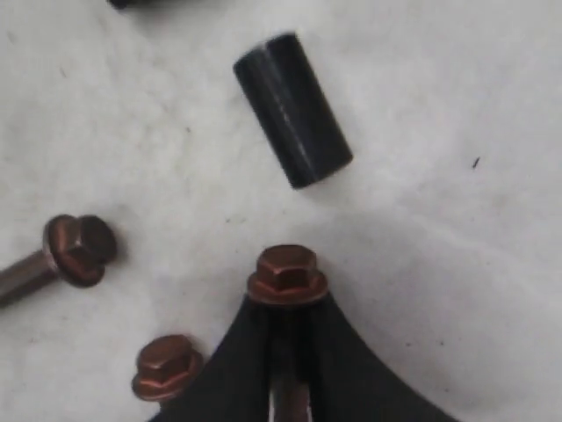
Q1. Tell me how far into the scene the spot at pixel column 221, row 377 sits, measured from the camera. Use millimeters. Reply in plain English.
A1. Its depth is about 77 millimeters.

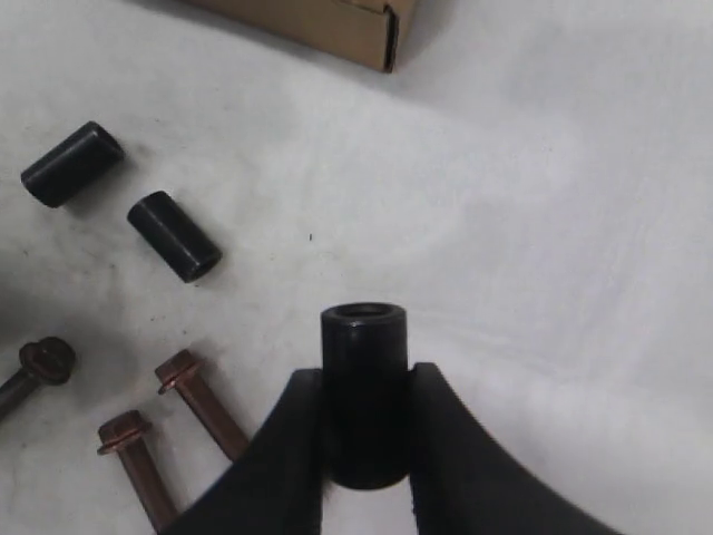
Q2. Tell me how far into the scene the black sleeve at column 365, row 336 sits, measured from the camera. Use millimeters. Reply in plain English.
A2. Its depth is about 104 millimeters.

